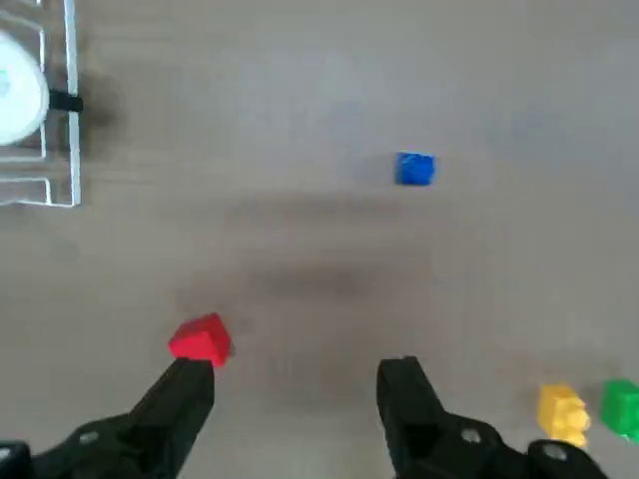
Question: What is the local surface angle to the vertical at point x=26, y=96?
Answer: 67°

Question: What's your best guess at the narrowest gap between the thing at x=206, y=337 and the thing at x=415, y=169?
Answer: 25.9 cm

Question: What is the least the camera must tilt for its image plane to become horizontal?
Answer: 13°

